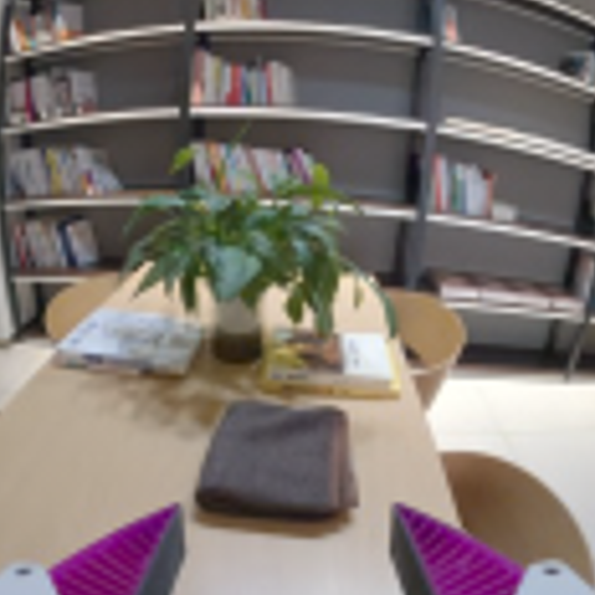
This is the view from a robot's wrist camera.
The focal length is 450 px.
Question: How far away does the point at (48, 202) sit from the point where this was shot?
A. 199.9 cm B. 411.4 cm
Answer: A

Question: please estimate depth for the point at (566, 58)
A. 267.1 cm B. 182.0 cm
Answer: B

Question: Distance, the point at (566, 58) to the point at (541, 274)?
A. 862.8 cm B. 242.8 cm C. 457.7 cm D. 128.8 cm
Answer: D

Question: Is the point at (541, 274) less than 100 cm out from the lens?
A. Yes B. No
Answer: B

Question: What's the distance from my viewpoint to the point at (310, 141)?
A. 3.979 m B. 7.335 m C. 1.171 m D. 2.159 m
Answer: D

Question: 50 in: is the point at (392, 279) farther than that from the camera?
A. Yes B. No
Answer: A

